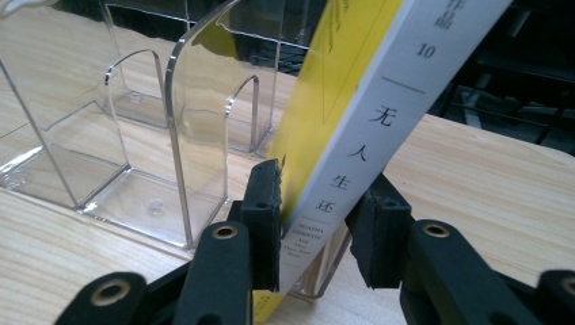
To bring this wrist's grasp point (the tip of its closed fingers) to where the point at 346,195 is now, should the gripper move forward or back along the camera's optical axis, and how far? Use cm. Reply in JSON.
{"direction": "back", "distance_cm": 3.8}

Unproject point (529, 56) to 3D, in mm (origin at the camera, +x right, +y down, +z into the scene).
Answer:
(1048, -459, 1265)

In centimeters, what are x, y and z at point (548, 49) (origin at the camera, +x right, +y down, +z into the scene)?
(120.4, -52.1, 135.0)

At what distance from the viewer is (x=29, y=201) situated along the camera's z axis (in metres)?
0.196

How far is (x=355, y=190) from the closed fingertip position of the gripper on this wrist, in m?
0.040

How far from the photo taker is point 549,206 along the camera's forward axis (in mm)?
247

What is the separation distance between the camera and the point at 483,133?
0.322 m

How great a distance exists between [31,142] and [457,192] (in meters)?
0.351

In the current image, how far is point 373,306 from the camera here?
0.170 meters

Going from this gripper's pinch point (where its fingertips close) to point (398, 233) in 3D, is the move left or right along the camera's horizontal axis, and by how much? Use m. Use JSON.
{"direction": "right", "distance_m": 0.019}

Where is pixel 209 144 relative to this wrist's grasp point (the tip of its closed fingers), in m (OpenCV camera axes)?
(-0.051, -0.016, 0.047)

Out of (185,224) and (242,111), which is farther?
(242,111)

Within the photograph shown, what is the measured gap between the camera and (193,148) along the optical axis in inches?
5.59

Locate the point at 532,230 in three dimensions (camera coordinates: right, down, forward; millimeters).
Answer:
(188, 53, 225)

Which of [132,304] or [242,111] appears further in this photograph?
[242,111]

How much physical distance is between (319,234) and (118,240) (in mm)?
154

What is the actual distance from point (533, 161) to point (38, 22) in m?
0.400

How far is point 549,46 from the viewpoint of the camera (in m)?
1.370

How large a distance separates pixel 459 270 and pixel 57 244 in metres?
0.211

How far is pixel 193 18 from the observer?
234 mm

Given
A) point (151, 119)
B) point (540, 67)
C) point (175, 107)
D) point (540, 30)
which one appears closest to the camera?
point (175, 107)

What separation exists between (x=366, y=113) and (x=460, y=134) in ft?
1.003

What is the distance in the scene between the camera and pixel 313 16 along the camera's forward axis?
23.2cm

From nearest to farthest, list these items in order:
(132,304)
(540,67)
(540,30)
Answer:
(132,304) < (540,67) < (540,30)

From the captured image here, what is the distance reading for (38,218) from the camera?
187mm

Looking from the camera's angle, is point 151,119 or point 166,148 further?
point 151,119

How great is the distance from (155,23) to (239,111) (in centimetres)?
10.6
